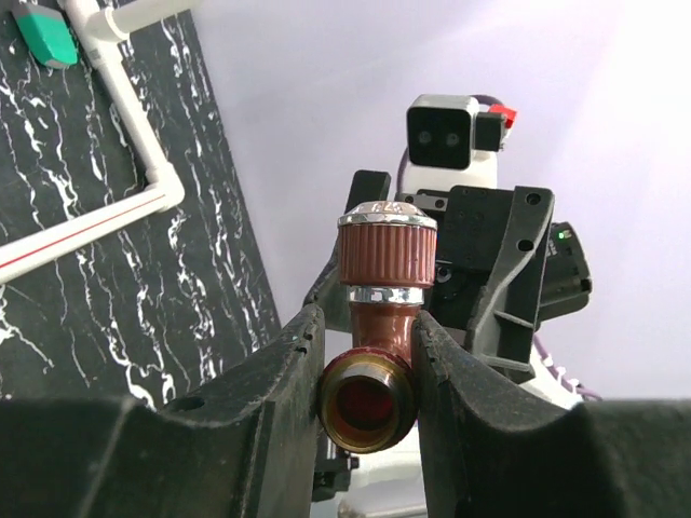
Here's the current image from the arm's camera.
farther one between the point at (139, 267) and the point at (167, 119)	the point at (167, 119)
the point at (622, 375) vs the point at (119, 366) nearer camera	the point at (119, 366)
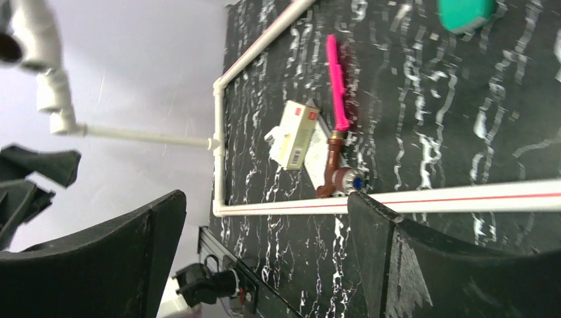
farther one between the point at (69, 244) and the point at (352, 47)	the point at (352, 47)
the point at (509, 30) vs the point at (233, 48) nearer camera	the point at (509, 30)
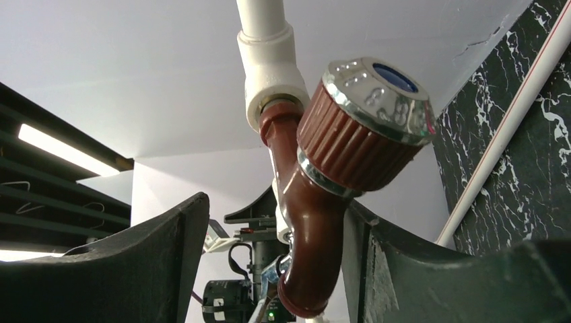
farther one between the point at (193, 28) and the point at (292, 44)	the point at (193, 28)
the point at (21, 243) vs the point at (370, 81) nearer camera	the point at (370, 81)
